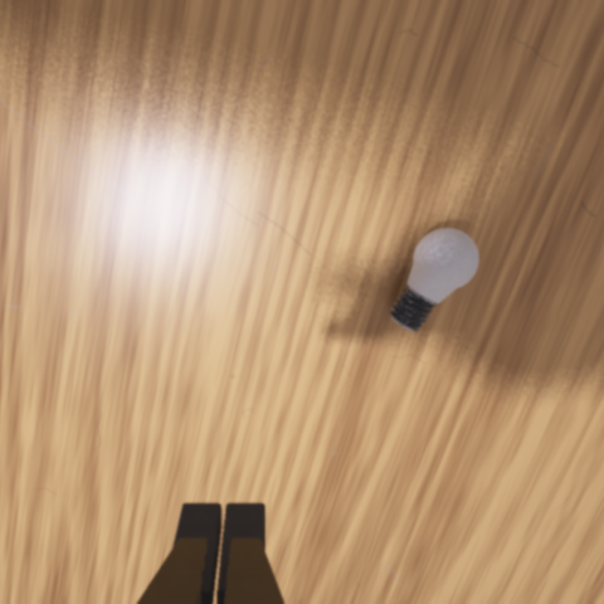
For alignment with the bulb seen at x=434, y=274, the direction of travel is right.
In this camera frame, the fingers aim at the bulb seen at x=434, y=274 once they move up.
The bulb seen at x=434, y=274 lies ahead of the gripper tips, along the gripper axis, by 8 centimetres.
